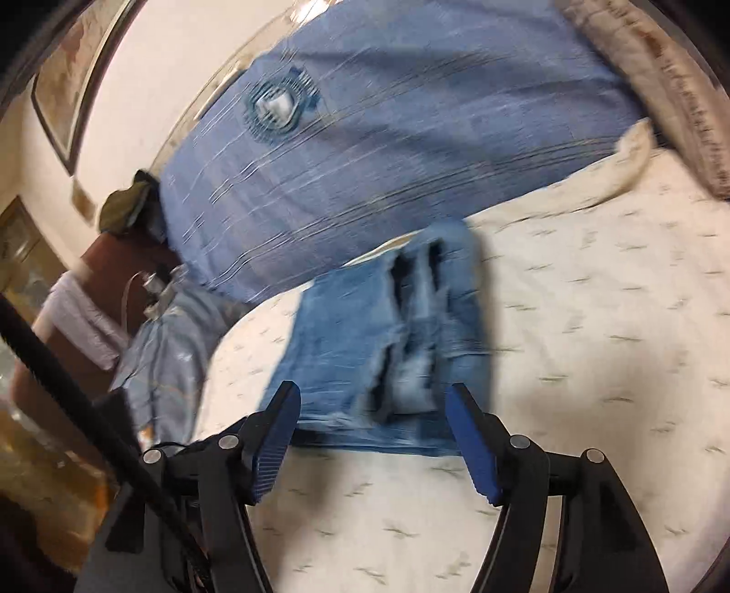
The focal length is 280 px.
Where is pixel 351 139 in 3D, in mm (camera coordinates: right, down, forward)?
(-26, -252, 360)

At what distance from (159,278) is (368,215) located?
2.101 ft

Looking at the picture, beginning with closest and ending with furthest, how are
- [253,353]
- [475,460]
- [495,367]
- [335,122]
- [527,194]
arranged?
[475,460], [495,367], [527,194], [335,122], [253,353]

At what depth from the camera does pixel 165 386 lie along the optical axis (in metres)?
0.464

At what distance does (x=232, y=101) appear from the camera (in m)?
0.382

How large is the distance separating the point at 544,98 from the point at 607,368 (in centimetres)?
32.4

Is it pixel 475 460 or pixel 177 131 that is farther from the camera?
pixel 177 131

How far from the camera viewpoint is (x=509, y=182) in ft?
1.017

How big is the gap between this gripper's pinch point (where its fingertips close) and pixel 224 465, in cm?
7.8

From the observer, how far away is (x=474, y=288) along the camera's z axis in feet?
0.736

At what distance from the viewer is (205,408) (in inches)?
16.37

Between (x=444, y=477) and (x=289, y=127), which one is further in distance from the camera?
(x=289, y=127)

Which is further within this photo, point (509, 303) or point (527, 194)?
point (527, 194)

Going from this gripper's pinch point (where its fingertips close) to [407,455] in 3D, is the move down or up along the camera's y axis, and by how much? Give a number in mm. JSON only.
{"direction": "down", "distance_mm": 76}

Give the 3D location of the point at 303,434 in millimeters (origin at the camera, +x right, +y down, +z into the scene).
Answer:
(-64, 120, 249)

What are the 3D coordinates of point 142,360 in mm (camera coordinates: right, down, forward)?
(-534, 118, 493)

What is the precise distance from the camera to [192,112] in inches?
23.37

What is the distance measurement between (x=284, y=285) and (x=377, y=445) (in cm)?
41.1

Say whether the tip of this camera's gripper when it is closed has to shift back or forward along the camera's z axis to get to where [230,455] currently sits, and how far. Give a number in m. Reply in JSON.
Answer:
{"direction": "back", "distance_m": 0.059}

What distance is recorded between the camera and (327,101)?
0.336m

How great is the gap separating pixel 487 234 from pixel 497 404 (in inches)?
8.04

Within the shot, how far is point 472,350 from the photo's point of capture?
0.621ft

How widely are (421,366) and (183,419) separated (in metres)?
0.495

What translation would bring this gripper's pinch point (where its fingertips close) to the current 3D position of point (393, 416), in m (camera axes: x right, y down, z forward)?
(0.014, 0.032, 0.043)

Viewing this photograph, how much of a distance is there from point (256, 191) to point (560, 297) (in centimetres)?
50.1

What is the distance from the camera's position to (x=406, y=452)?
19.5cm

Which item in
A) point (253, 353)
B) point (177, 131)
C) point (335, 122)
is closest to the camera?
point (335, 122)
